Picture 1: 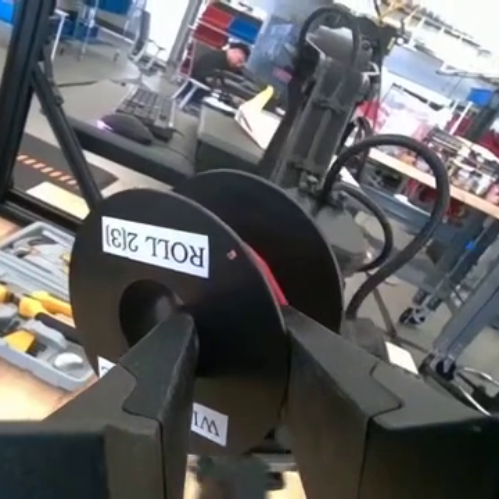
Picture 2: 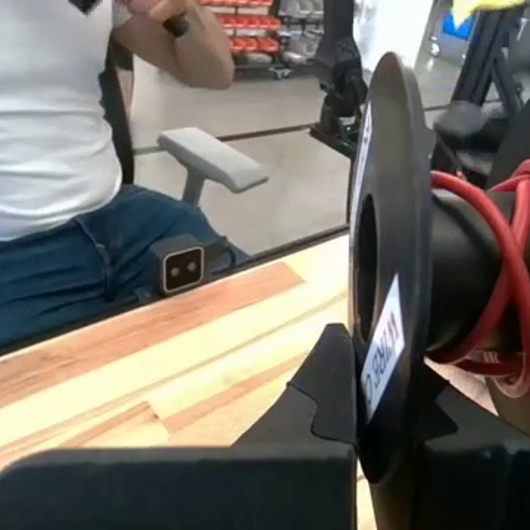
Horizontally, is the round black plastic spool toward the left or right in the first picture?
left
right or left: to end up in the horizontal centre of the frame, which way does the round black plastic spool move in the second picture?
left
